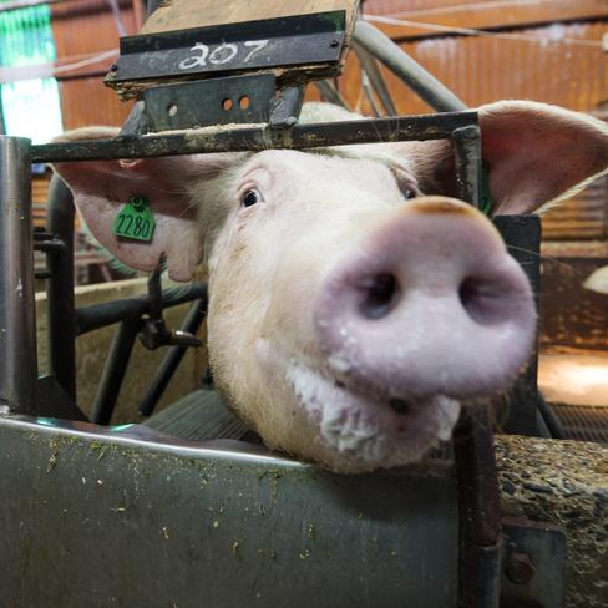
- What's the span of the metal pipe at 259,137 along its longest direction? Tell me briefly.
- Roughly 501 mm.
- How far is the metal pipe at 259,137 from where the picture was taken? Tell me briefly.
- Around 791 mm.
